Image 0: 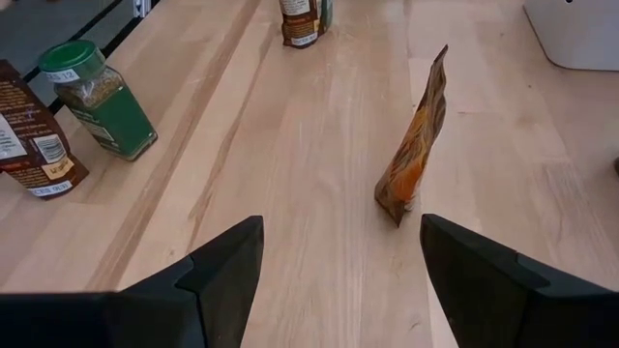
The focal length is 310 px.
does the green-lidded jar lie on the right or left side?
Left.
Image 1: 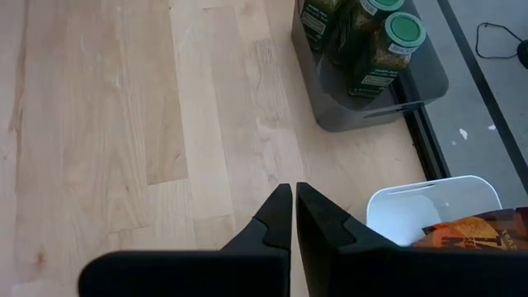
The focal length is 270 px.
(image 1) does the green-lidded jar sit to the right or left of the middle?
Right.
